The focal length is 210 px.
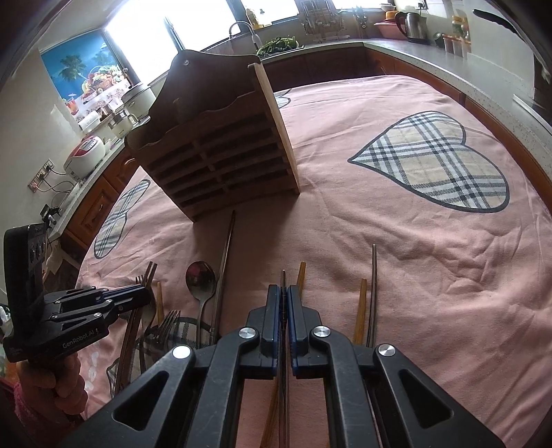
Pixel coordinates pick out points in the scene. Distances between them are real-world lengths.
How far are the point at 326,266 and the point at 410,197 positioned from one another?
0.106 m

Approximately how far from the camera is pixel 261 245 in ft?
0.635

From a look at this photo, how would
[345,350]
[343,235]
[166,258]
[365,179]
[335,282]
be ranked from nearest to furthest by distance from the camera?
[345,350], [335,282], [343,235], [365,179], [166,258]

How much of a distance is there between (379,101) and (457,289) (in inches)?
13.65

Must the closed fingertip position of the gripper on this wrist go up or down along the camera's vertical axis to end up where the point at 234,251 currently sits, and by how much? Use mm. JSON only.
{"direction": "up", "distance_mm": 23}

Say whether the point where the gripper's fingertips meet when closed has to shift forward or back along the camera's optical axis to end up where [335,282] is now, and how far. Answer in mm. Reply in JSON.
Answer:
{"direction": "forward", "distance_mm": 22}

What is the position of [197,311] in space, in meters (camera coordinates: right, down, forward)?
(-0.076, 0.069, 0.175)

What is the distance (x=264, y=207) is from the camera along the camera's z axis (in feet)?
0.728

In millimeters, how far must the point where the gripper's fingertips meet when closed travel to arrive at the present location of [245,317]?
49

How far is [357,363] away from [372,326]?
0.076 metres

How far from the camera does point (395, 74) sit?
22.08 inches

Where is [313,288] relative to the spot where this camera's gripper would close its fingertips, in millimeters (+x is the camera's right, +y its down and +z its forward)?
(23, 3, 25)

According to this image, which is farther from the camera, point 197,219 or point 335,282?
point 197,219

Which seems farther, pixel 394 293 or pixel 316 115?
pixel 316 115

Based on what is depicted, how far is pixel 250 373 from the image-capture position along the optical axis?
0.065 meters

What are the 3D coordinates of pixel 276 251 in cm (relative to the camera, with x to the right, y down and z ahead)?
(-0.4, 1.3, 18.5)

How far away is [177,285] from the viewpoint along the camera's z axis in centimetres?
19.9

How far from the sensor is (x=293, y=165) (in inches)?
8.42

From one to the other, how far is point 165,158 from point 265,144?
10.1cm

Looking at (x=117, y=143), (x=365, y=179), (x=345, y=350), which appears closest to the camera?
(x=345, y=350)

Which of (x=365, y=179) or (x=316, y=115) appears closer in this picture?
(x=365, y=179)

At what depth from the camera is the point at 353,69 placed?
89.6cm

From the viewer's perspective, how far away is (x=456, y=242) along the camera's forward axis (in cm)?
12.8

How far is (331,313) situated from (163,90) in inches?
10.83

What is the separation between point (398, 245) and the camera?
0.150 metres

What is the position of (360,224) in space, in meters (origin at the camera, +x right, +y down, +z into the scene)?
(0.068, -0.010, 0.174)

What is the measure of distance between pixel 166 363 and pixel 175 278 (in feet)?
0.547
